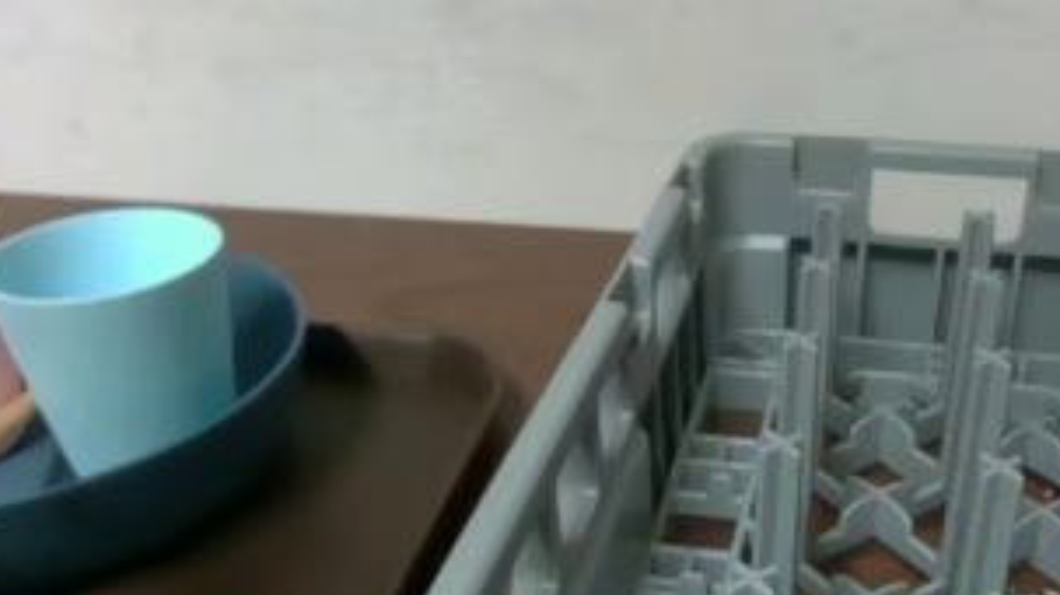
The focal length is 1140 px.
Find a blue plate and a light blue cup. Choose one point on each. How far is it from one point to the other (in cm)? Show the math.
Blue plate: at (33, 526), depth ≈ 33.6 cm
Light blue cup: at (113, 400), depth ≈ 36.5 cm
Gap in the image plane ≈ 3.9 cm
Depth gap = 36.5 - 33.6 = 2.9 cm
Distance = √(gap in the image plane² + depth gap²) = √(3.9² + 2.9²) = 4.9 cm
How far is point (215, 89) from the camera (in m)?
0.61
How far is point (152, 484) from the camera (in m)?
0.35
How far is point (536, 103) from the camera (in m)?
0.59
